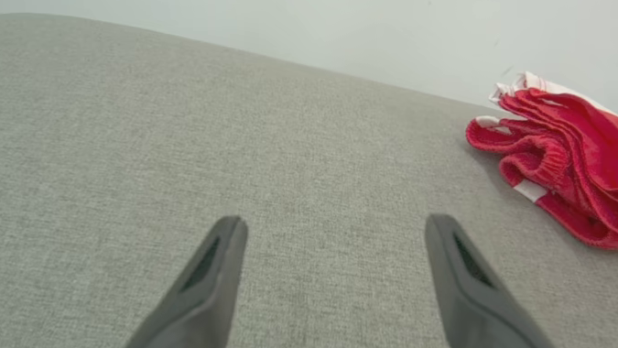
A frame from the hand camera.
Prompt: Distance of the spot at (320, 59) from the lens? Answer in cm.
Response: 65.2

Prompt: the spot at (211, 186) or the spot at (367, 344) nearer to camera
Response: spot at (367, 344)

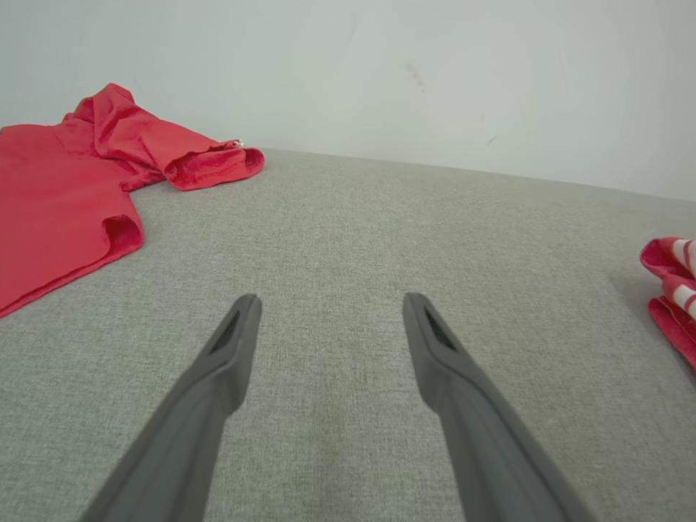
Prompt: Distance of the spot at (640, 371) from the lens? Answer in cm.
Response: 21.4

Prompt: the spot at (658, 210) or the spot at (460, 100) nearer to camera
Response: spot at (658, 210)

